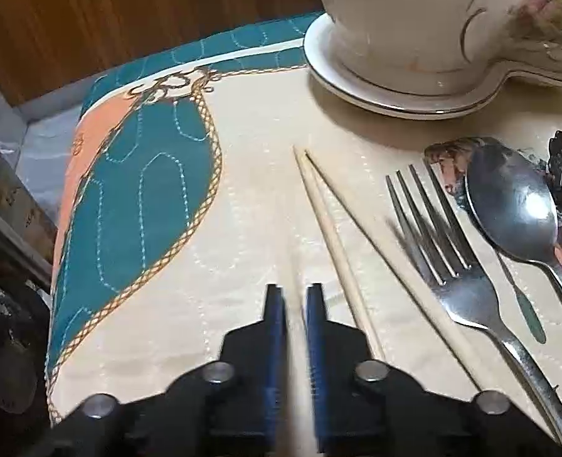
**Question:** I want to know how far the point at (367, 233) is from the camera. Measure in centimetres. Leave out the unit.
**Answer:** 14.2

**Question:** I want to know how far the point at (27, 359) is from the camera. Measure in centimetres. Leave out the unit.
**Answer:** 48.1

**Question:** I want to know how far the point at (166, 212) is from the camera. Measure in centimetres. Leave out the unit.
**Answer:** 15.3

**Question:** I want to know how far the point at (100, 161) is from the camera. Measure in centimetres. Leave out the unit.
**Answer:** 17.3

